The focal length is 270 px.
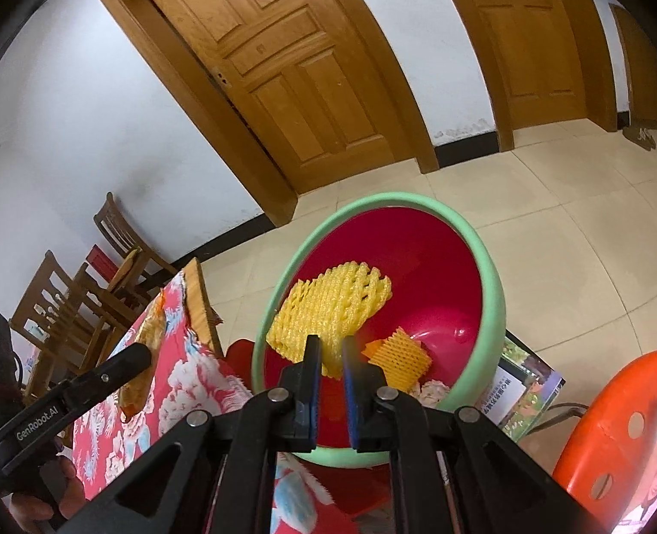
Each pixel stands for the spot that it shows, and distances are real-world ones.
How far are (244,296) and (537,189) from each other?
146.1cm

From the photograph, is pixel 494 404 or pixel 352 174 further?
pixel 352 174

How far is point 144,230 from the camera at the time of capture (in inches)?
64.74

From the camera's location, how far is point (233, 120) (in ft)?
4.08

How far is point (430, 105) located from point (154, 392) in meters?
1.31

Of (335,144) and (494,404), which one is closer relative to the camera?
(494,404)

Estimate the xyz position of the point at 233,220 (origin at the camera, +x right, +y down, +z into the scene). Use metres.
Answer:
(-0.593, -0.294, 1.574)

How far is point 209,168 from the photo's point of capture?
1.30 meters

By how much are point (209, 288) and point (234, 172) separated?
0.73 meters

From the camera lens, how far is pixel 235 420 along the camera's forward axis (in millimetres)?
67

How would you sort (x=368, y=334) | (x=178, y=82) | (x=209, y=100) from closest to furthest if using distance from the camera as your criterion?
(x=368, y=334)
(x=178, y=82)
(x=209, y=100)

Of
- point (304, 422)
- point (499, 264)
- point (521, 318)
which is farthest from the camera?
point (499, 264)

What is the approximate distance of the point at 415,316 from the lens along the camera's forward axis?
0.40 m

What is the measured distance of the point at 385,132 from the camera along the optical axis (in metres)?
1.29

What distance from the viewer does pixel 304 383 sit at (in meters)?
0.08

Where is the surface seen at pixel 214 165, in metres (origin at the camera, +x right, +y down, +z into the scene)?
(-0.626, -0.563, 1.283)

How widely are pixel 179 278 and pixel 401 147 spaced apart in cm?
132.5

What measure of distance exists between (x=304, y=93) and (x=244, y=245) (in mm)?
1000

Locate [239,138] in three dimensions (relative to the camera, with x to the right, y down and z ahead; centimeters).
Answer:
(-48.8, -71.2, 127.6)

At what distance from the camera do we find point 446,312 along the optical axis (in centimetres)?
37.5

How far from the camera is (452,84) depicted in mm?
861

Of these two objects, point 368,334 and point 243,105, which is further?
point 243,105

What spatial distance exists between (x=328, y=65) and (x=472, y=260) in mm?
1317
